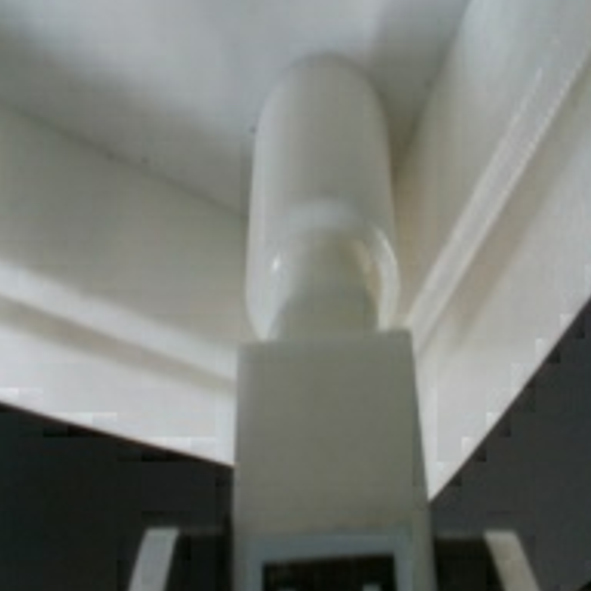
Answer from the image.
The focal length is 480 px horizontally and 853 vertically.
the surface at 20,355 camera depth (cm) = 11.8
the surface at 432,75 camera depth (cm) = 11.3
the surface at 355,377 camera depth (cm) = 7.6
